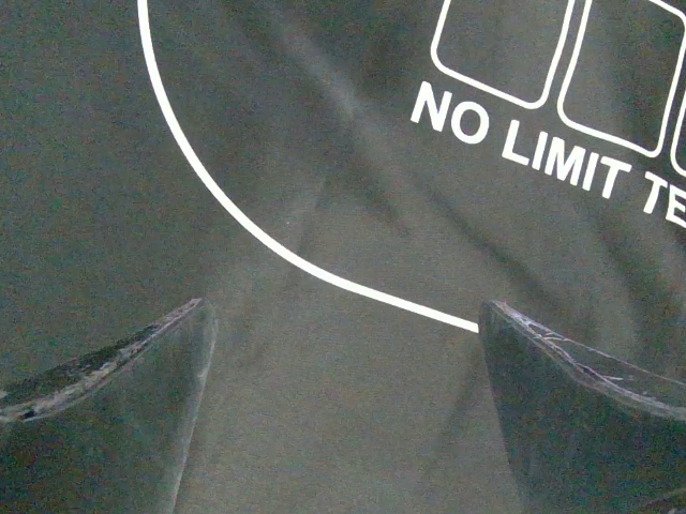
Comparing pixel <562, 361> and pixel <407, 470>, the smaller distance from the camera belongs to pixel <562, 361>.
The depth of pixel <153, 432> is 11 centimetres.
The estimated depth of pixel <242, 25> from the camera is 22 centimetres.
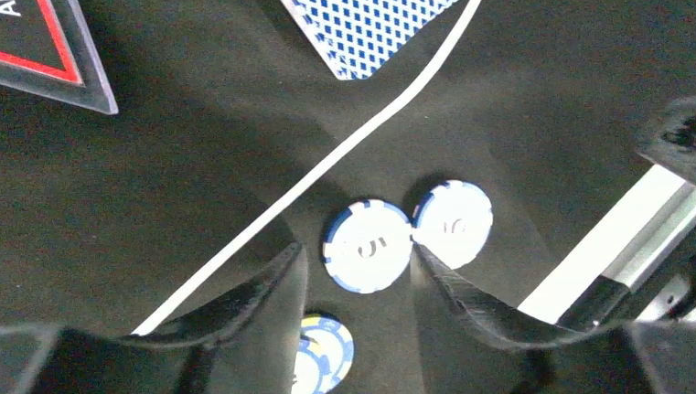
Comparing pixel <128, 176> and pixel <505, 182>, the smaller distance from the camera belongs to pixel <128, 176>.
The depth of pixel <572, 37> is 18 centimetres.
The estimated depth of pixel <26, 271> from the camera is 12 centimetres.
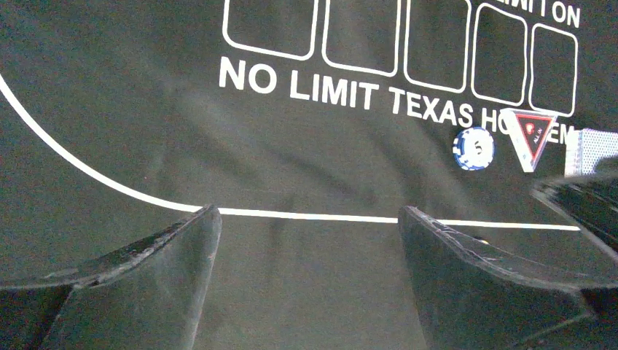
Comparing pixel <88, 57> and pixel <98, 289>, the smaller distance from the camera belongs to pixel <98, 289>.
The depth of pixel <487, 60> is 31 centimetres.
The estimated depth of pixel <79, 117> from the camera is 20 centimetres.
